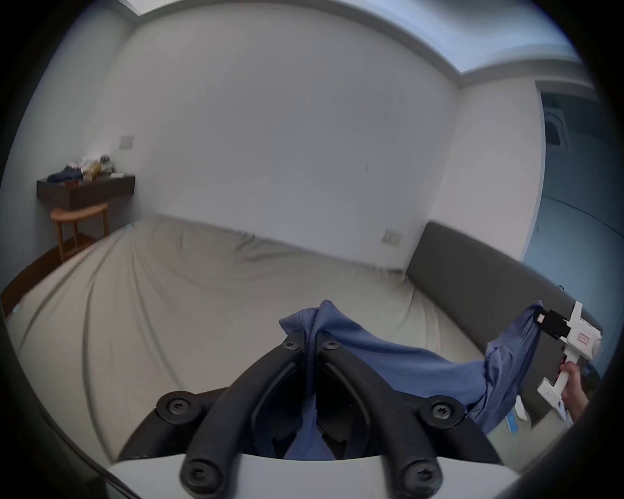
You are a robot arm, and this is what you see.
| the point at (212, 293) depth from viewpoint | 573 millimeters |
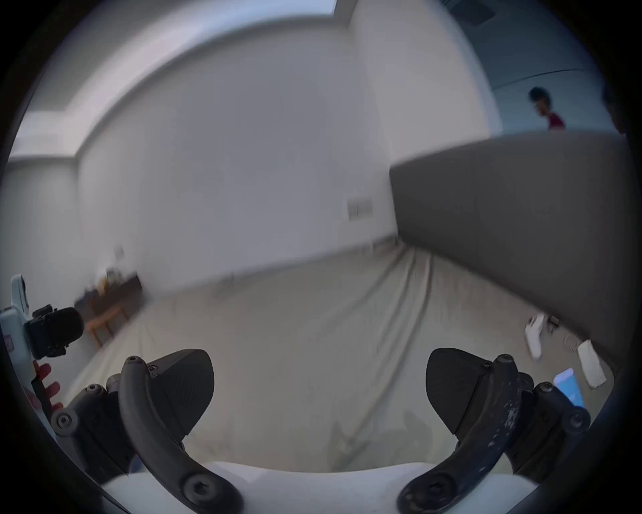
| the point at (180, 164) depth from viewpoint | 1024 millimeters |
